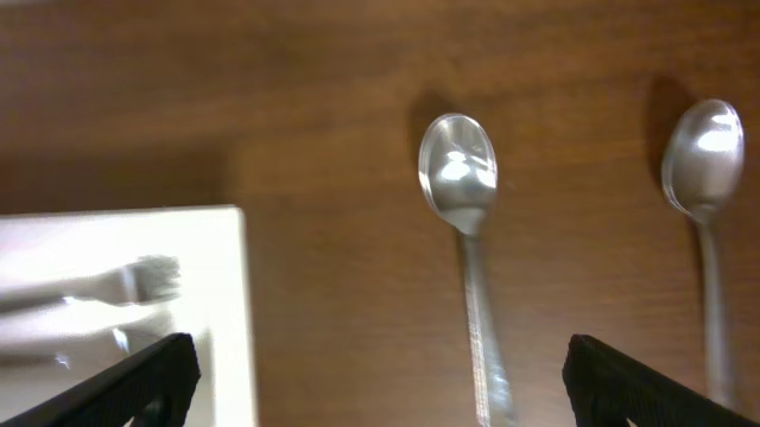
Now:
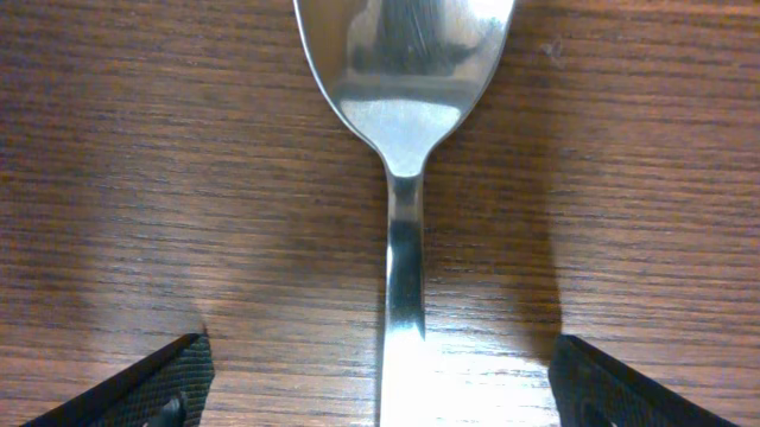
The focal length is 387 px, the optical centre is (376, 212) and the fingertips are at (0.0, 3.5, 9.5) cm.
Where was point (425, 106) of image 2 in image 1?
[471, 209]
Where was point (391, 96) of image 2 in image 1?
[457, 207]
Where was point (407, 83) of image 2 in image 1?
[464, 202]
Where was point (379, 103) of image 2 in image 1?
[453, 211]
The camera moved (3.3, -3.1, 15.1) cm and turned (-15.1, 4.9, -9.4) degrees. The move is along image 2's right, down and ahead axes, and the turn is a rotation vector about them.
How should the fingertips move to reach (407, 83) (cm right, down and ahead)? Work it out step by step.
Match in image 1: (464, 202)
Lens distortion: small
Corrected for the turn = (464, 202) rotated by (15.1, -4.9, 9.4) degrees = (441, 111)
Shift in x = 441 - 407 = 34 px
Pixels from centre = 441 - 376 = 65 px
Depth = (focal length * move right - pixels from centre * move ahead) / shift = (387 * 3.3 - 65 * 15.1) / 34 = (1277.1 - 981.5) / 34 = 295.6 / 34 = 8.7 cm
Right of the camera = (x - centre x) * depth / focal length = (407 - 376) * 8.7 / 387 = 0.7 cm
Down from the camera = (y - centre y) * depth / focal length = (83 - 212) * 8.7 / 387 = -2.9 cm
Offset = (right, down, depth) - fingertips = (0.7, -2.9, 8.7) - (0.0, 3.5, 9.5) = (0.7, -6.4, -0.8) cm
Between the fingers? no
